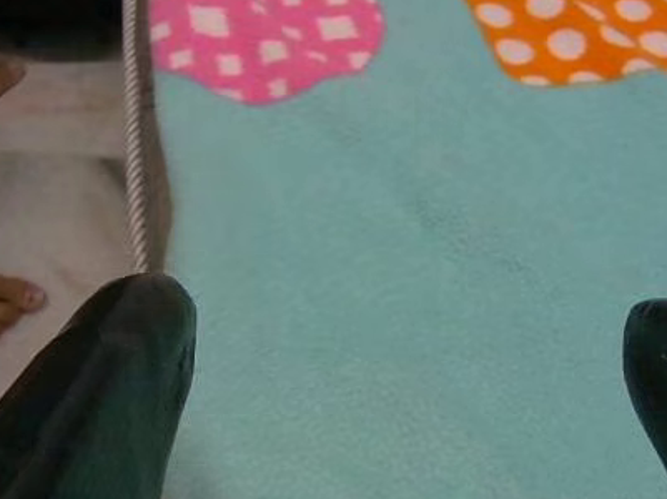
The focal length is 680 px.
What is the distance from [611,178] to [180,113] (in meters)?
0.19

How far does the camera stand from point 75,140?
2.805ft

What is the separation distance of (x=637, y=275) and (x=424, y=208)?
8.8cm

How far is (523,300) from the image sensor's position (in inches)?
9.86

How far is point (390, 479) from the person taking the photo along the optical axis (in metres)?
0.21

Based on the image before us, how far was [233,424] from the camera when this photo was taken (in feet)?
0.70

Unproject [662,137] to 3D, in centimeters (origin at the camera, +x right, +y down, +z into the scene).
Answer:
(15.3, -5.2, 30.5)

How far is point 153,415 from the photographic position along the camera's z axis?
0.276 feet

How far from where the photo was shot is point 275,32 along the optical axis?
1.062 feet

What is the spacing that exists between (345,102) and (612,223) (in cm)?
12.7

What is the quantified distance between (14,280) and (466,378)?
618 millimetres

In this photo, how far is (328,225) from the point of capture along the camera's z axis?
265mm

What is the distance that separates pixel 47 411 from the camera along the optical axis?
0.214ft

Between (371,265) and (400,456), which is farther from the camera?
(371,265)

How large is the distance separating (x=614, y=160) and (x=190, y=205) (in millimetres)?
184

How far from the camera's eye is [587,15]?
0.35 m

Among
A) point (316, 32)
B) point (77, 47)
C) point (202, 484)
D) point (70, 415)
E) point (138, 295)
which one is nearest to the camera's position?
point (70, 415)

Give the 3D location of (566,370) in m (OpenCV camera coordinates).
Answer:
(0.083, 0.043, 0.234)

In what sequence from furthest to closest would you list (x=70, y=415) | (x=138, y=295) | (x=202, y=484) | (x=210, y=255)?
(x=210, y=255) > (x=202, y=484) > (x=138, y=295) > (x=70, y=415)

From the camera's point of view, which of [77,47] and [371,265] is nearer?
[371,265]

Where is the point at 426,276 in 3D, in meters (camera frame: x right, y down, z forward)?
(0.036, 0.011, 0.254)

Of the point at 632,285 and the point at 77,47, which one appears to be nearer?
the point at 632,285

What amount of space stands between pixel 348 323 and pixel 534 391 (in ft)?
0.23
